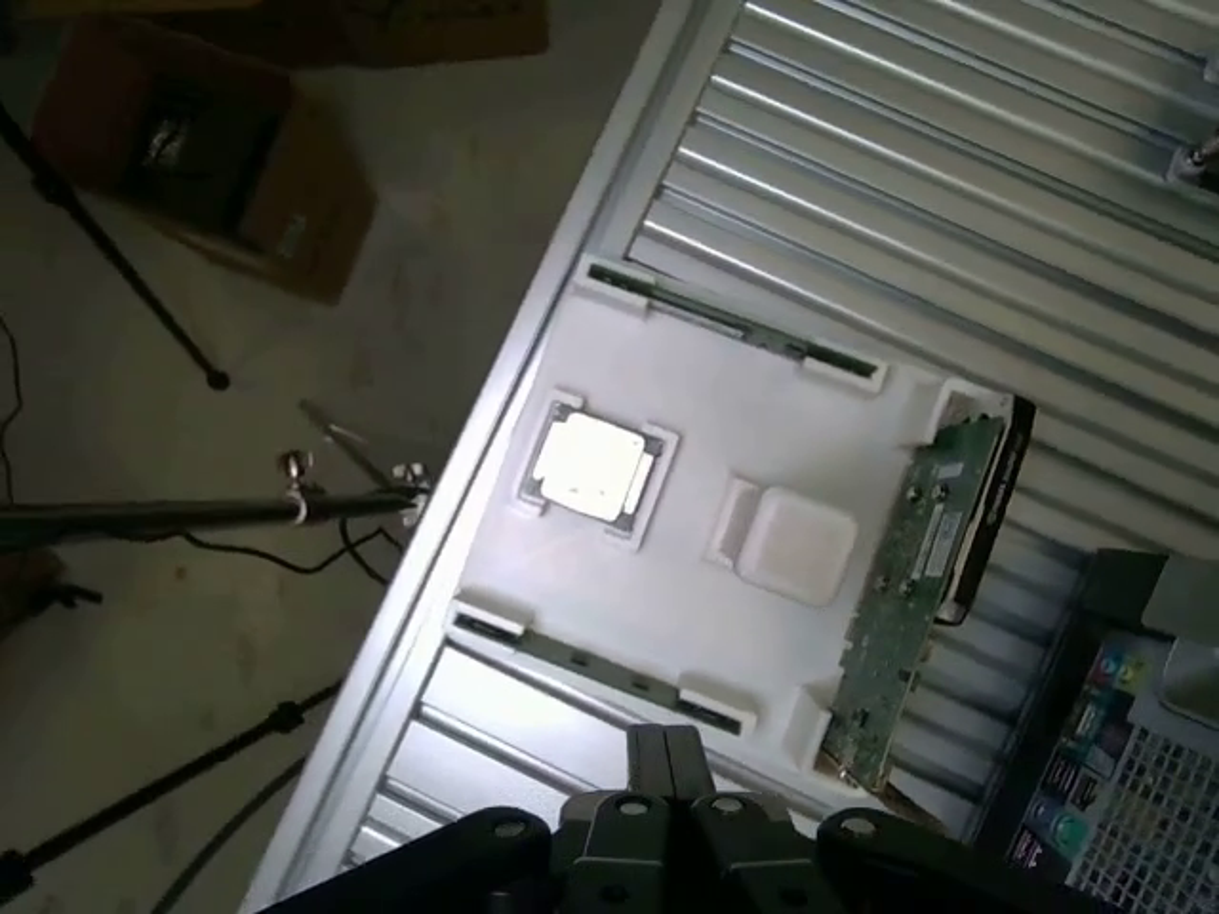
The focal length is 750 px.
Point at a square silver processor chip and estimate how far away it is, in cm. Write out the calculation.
Pixel: (595, 465)
Endpoints: (535, 448), (644, 488)
Span in pixels = √((644 - 535)² + (488 - 448)²) = 116 px
Actual span ≈ 5.3 cm
Distance from the camera = focal length × actual span / span in pixels = 750 × 5.3 / 116 = 34.3 cm
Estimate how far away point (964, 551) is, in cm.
27.4
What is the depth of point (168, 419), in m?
1.279
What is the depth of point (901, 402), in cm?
34.8
